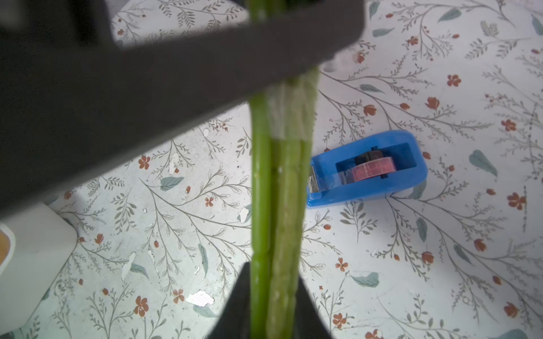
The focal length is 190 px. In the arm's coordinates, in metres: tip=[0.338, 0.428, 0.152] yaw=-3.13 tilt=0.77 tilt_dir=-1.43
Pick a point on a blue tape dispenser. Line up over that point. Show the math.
Blue tape dispenser: pixel (377, 166)
Going straight down, the gripper lands at: (270, 274)
Error right in the image ≈ 0.091 m
Error up in the image ≈ 0.072 m
Image right, in the arm's axes = (cos(yaw), sin(yaw)) = (cos(-3.13), sin(-3.13)) = (-1.000, -0.012)
Image up, in the arm's axes = (-sin(yaw), cos(yaw)) = (0.012, -1.000)
Move = error right · image right + error up · image up = 0.091 · (-1.000, -0.012) + 0.072 · (0.012, -1.000) = (-0.090, -0.073) m
Target = tip + move = (0.338, 0.428) + (-0.090, -0.073) = (0.248, 0.355) m
Length of the move = √((-0.090)² + (-0.073)²) = 0.116 m
Lined up before moving (within 0.02 m)? 0.116 ≥ 0.02, so no
